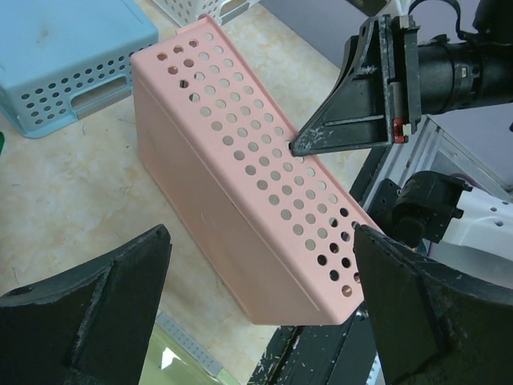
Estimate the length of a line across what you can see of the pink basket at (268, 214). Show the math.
True size ≈ 26.3 cm
Opposite edges: (154, 45), (345, 319)
Size in the image = sqrt((345 - 154)^2 + (319 - 45)^2) = 334 px
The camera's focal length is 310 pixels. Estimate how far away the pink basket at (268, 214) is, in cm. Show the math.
Depth = focal length * true size / size in the image = 310 * 26.3 / 334 = 24.4 cm
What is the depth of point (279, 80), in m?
0.56
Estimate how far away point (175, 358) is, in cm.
35.9
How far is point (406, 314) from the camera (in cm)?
9.4
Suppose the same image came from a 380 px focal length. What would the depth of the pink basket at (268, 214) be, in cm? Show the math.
Depth = focal length * true size / size in the image = 380 * 26.3 / 334 = 29.9 cm
